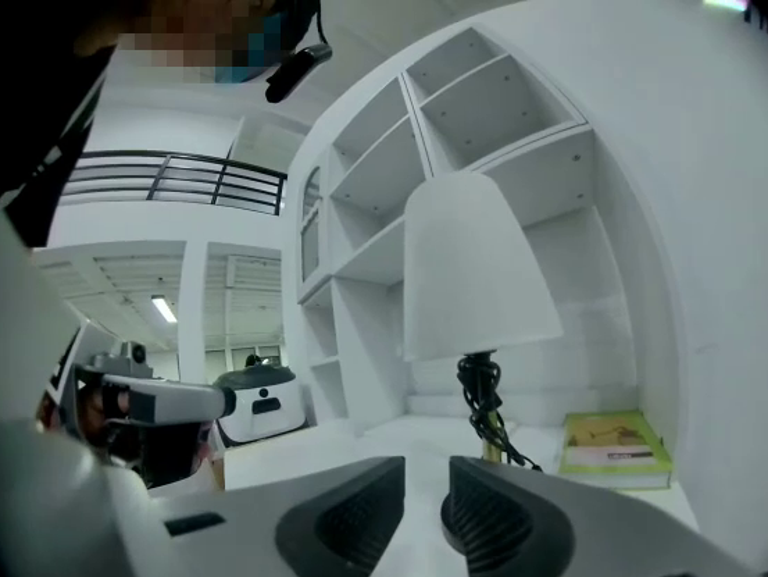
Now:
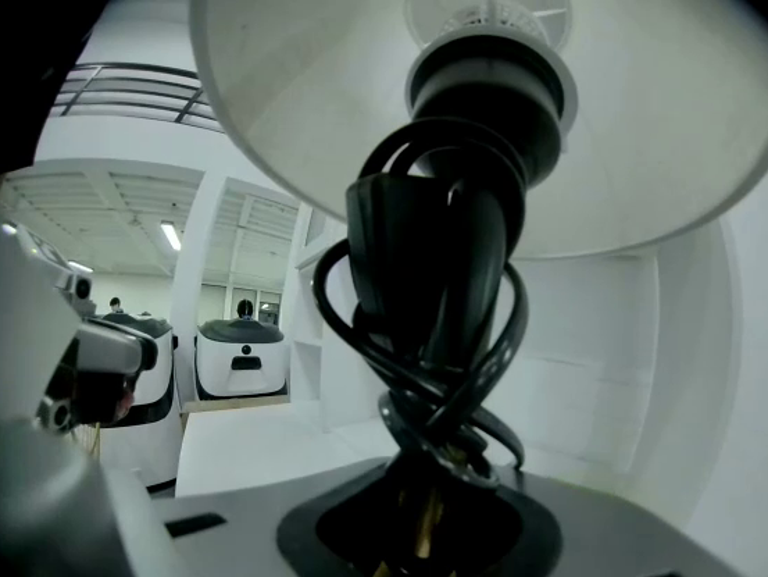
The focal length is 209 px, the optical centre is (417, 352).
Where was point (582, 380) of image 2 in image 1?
[566, 321]
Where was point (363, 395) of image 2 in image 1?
[386, 397]
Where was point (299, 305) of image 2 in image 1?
[308, 336]
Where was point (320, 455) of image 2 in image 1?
[359, 453]
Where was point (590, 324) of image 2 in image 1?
[558, 275]
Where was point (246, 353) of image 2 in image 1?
[264, 396]
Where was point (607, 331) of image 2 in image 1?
[573, 276]
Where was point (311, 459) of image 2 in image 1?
[352, 457]
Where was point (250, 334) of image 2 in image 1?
[264, 378]
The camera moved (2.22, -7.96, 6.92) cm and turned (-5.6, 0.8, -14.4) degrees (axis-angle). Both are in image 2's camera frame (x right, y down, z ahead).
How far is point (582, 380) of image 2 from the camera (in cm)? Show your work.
Match in image 1: (566, 321)
Lens distortion: too large to triangulate
Depth by eye ~ 35.3 cm
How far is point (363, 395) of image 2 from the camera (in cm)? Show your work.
Match in image 1: (386, 397)
Lens distortion: small
Without the rotation = (386, 397) rotated by (5.6, -0.8, 14.4) degrees = (376, 367)
Disparity in y = 367 - 395 = -28 px
Pixels from centre = 367 - 352 = 15 px
Depth = (focal length * move down - pixels from centre * move ahead) / disparity = (209 * (-7.96) - 15 * 6.92) / (-28) = (-1663.64 - 103.8) / (-28) = -1767.44 / (-28) = 63.1 cm
